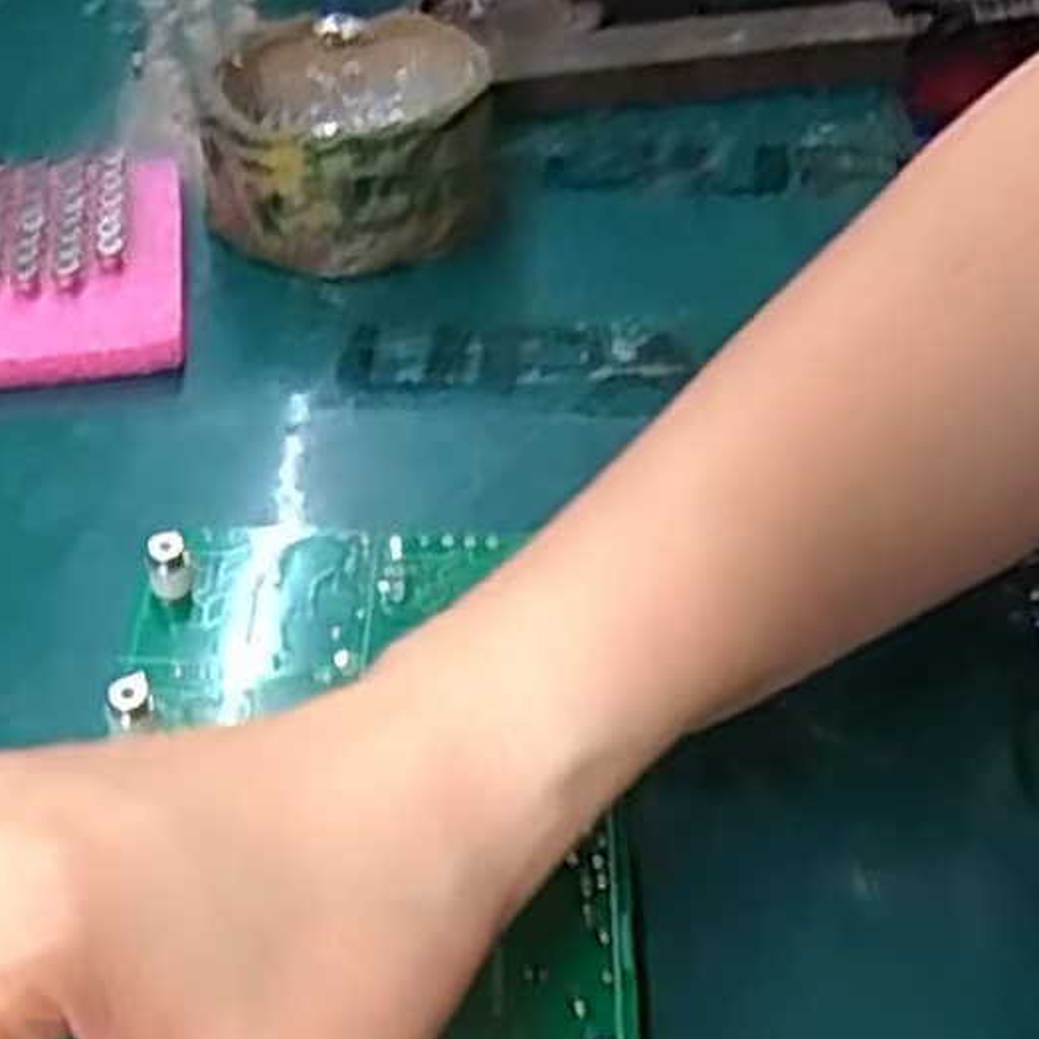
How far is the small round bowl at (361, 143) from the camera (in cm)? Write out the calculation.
Edge pixels: (199, 143), (489, 143)
True size ≈ 9.0 cm
Apparent size = 489 - 199 = 290 px
Focal length ≈ 1500 px
Distance = focal length × true size / apparent size = 1500 × 9.0 / 290 = 46.6 cm
